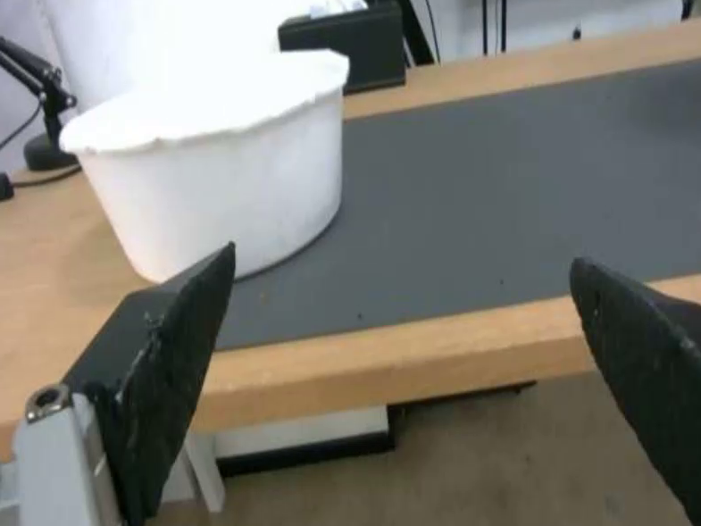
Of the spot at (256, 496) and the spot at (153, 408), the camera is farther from the spot at (256, 496).
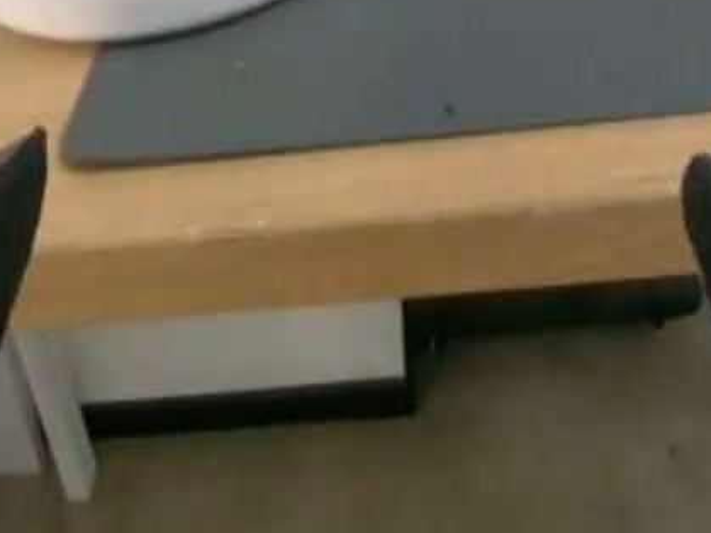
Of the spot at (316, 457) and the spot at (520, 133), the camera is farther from the spot at (316, 457).
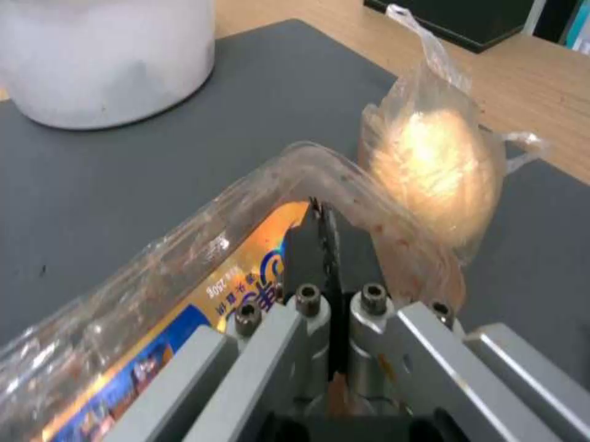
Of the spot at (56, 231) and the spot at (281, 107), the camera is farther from the spot at (281, 107).
